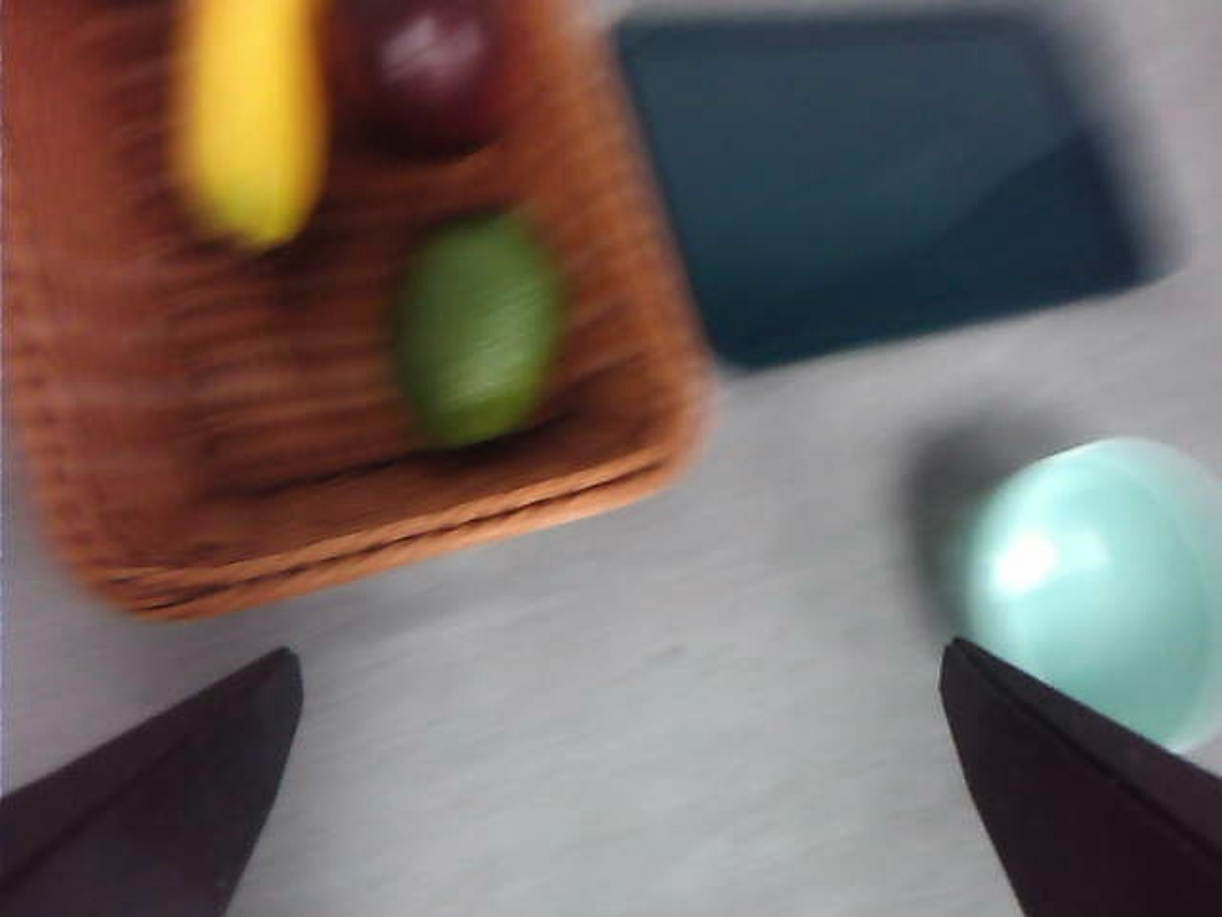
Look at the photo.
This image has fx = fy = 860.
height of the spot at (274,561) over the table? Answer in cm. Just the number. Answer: 6.5
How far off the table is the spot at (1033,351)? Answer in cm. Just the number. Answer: 0.0
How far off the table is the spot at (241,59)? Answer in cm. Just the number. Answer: 4.8
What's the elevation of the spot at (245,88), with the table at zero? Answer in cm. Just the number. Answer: 4.7
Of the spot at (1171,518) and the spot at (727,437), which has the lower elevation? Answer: spot at (727,437)
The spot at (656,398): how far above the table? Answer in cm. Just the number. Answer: 5.8
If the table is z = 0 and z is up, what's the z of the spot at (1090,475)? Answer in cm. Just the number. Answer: 3.7
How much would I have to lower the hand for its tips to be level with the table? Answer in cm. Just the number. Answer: 20.3
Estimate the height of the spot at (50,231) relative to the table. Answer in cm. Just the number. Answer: 4.8
